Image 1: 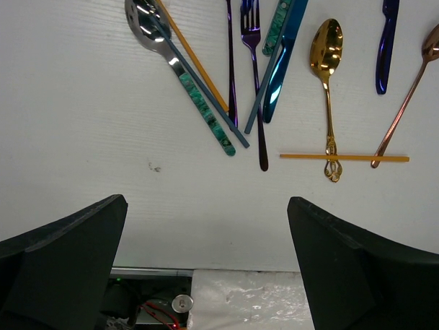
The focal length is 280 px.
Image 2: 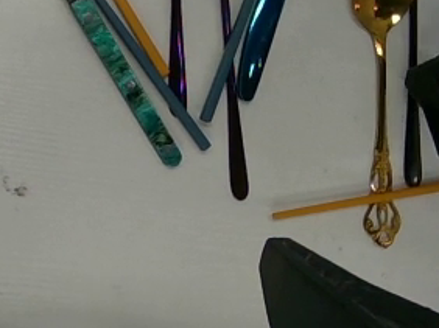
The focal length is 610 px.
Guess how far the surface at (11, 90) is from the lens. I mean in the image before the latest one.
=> approx. 31 cm
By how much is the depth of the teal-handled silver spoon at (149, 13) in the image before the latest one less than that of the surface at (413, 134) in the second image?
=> 13 cm
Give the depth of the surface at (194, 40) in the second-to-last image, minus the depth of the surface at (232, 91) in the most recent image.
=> -6 cm
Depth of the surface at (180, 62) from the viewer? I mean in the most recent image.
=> approx. 37 cm
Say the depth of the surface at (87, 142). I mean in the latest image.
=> approx. 36 cm
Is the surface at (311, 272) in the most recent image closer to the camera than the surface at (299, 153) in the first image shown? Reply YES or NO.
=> YES
